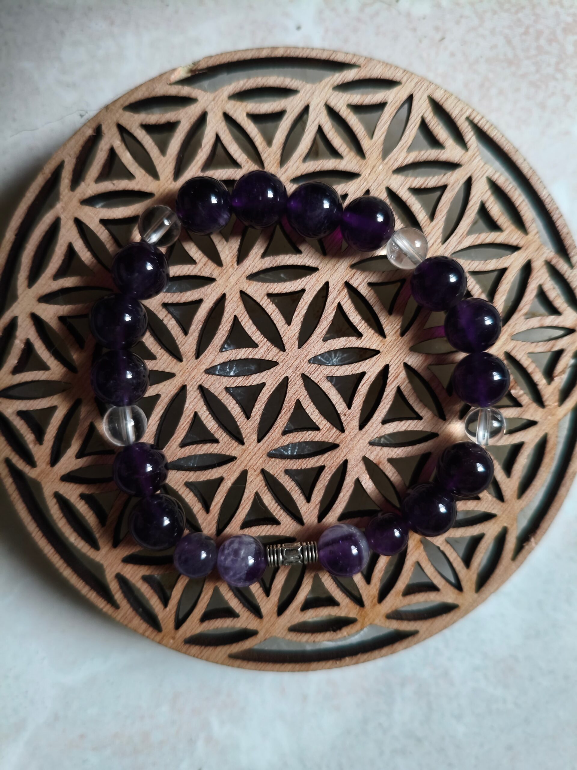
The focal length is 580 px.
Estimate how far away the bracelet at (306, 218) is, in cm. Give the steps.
Opposite edges: (91, 378), (509, 378)
Physical size ≈ 6.7 cm
Size in the image = 509 − 91 = 418 px
Depth = focal length × physical size / size in the image = 580 × 6.7 / 418 = 9.3 cm
